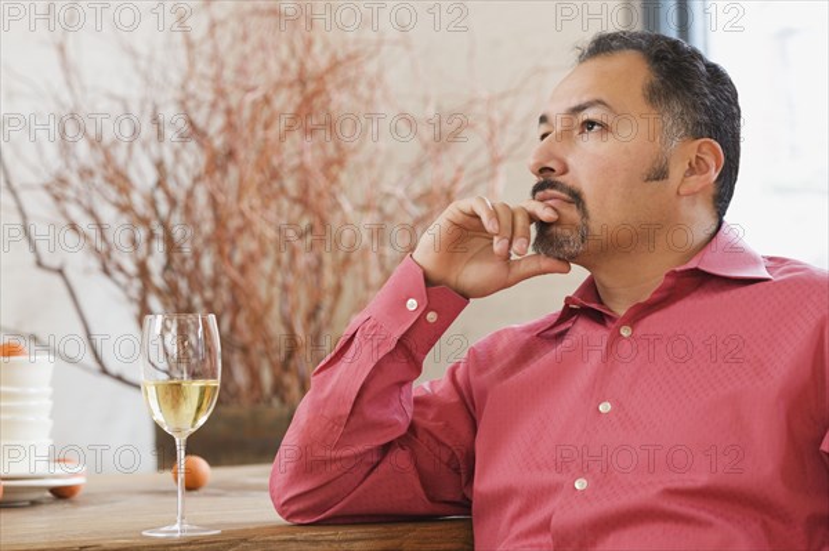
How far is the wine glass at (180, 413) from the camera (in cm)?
139.7
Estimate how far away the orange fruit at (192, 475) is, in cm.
186.5
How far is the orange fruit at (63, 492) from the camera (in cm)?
176.4
